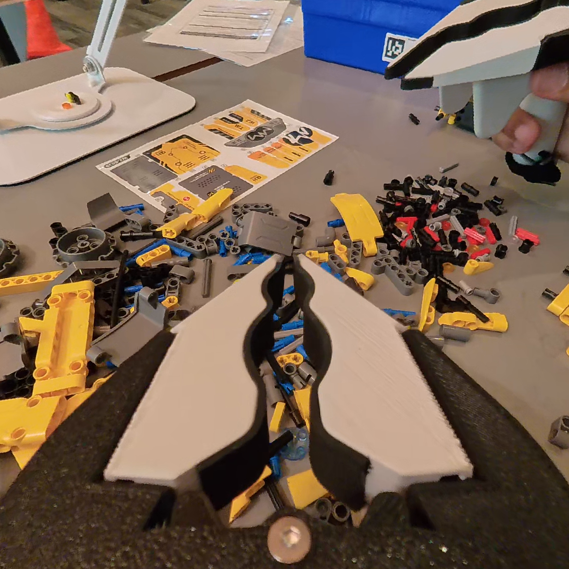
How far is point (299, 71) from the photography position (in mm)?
506

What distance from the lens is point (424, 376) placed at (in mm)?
82

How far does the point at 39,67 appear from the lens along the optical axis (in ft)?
1.631

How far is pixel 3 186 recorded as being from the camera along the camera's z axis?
0.325 m

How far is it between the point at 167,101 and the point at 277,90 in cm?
12.9

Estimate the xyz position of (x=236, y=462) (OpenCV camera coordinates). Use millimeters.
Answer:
(-8, 33, 68)

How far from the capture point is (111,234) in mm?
271

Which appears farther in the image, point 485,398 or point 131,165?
point 131,165

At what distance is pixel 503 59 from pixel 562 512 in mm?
211

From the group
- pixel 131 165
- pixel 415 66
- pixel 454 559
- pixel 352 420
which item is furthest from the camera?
pixel 131 165

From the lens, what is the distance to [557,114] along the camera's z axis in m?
0.253

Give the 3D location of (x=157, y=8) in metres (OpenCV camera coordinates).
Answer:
(-1.027, -2.257, 3.245)

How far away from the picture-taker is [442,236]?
281mm

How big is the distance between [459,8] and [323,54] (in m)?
0.339

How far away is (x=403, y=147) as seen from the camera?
0.377 m

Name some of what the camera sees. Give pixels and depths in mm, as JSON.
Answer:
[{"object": "sticker sheet", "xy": [216, 158], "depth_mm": 359}, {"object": "white stand", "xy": [60, 123], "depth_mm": 382}]

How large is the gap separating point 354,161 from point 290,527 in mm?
345
